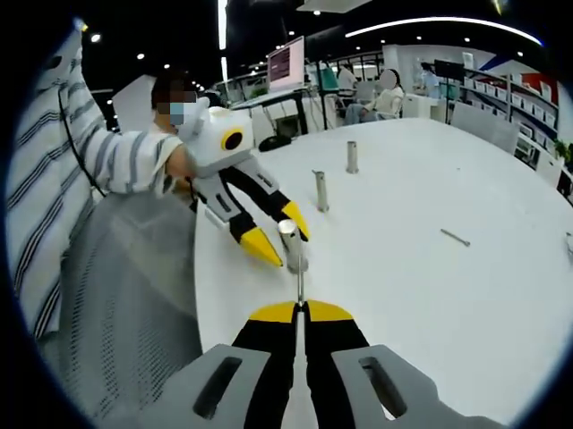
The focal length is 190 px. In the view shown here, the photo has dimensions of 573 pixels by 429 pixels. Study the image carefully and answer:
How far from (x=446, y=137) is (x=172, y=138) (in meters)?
0.861

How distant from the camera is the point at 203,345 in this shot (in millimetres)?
152

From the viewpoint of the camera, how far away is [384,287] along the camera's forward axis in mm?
177

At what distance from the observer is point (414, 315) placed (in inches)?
5.61

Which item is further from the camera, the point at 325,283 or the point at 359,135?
the point at 359,135

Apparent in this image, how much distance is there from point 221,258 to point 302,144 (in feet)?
1.491

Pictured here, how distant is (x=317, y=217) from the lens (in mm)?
284

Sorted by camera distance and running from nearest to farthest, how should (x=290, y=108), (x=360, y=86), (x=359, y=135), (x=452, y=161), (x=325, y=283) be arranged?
(x=325, y=283)
(x=452, y=161)
(x=359, y=135)
(x=290, y=108)
(x=360, y=86)

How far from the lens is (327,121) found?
6.510 ft

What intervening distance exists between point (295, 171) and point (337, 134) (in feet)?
1.001

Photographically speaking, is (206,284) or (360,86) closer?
(206,284)

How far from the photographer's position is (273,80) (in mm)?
767

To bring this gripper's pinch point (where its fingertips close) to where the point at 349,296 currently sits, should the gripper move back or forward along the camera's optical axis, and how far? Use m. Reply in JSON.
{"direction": "forward", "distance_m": 0.053}

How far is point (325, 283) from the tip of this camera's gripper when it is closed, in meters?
0.077

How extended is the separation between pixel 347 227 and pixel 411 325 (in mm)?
156

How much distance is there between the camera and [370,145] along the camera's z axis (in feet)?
1.624

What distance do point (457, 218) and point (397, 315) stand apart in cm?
19.8

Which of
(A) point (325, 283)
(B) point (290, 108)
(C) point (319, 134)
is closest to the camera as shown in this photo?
(A) point (325, 283)

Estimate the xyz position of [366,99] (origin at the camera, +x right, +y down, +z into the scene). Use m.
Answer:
(1.028, -1.748, 2.247)

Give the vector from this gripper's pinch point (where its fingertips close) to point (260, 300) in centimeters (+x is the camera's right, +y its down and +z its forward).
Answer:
(-4.3, 2.7, 6.6)

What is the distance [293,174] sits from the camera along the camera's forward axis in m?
0.409

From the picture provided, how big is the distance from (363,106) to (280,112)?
93.8cm

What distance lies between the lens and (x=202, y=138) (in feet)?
0.519

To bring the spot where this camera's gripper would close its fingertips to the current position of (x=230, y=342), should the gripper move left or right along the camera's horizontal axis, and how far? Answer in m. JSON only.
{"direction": "left", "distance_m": 0.070}

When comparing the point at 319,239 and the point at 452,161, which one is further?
the point at 452,161

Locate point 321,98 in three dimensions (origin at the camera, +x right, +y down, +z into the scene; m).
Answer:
(0.261, -1.230, 1.653)

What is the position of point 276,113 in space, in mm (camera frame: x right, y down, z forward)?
(-203, -1077, 1713)
